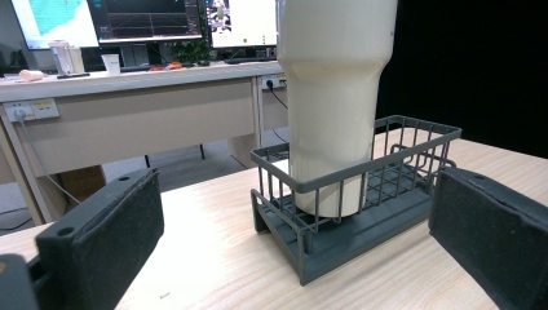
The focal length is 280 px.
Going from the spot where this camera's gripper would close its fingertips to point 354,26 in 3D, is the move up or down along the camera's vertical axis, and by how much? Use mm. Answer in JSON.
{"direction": "up", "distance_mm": 97}

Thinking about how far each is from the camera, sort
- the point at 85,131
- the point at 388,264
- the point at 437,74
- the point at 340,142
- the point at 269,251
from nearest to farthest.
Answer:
the point at 340,142 → the point at 388,264 → the point at 269,251 → the point at 437,74 → the point at 85,131

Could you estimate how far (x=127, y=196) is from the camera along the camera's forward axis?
0.245 ft

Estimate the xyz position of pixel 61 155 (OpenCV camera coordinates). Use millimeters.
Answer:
(-1000, 3, 1309)

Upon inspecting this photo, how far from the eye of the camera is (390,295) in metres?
0.240

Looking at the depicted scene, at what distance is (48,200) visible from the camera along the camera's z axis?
1.389m

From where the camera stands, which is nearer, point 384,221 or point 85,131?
point 384,221

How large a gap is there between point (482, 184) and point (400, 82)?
1.259 m

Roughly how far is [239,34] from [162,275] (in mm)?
1880

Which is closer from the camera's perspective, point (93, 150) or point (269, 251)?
point (269, 251)

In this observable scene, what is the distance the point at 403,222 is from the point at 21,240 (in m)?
0.452

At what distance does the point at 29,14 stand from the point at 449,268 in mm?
4781

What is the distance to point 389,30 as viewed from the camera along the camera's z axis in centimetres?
20.9

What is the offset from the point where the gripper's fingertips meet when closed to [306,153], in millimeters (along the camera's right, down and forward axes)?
(20, -9, 137)

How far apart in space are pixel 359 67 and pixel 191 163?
2.124 meters

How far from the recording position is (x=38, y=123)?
48.09 inches

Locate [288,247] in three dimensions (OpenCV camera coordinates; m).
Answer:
(0.014, 0.088, 0.266)

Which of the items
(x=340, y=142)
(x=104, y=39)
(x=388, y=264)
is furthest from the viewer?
(x=104, y=39)

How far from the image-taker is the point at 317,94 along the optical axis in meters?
0.226

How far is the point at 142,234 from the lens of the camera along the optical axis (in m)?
0.083

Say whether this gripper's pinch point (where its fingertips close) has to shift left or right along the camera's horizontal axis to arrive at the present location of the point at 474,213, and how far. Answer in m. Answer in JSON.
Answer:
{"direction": "right", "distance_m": 0.042}

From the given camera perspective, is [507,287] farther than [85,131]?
No

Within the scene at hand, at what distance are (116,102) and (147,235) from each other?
1.468 meters

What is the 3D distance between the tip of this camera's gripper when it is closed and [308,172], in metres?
0.145

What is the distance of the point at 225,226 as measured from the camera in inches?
13.60

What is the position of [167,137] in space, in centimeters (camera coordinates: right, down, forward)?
(-57.6, -9.5, 151.4)

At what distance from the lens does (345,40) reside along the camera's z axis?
198 millimetres
